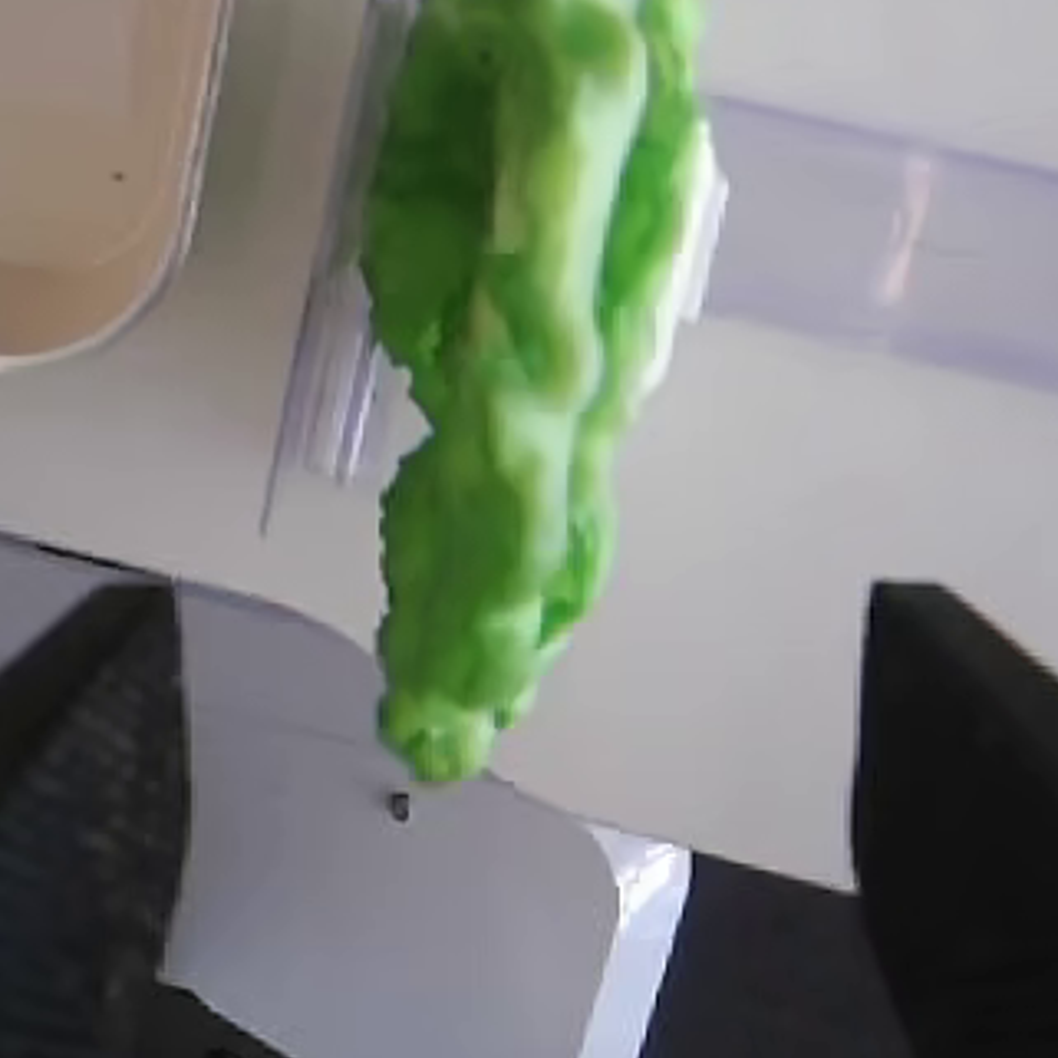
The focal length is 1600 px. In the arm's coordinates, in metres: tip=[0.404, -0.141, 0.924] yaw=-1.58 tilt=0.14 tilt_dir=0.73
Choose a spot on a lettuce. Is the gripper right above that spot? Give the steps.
Lettuce: pixel (535, 334)
Spot straight below the gripper: (534, 606)
Gap right in the image ~ 0.000 m
Gap up in the image ~ 0.024 m
Image right, in the arm's axes = (cos(yaw), sin(yaw)) = (cos(-1.58), sin(-1.58)) = (-0.009, -1.000)
Image up, in the arm's axes = (-sin(yaw), cos(yaw)) = (1.000, -0.009)
Move = gap right * image right + gap up * image up = 0.000 * (-0.009, -1.000) + 0.024 * (1.000, -0.009) = (0.024, 0.000) m
New position = tip + move = (0.404, -0.141) + (0.024, 0.000) = (0.428, -0.141) m
Distance to move = sqrt(0.024**2 + 0.000**2) = 0.024 m
Lined up (within 0.02 m)? 0.024 >= 0.02, so no
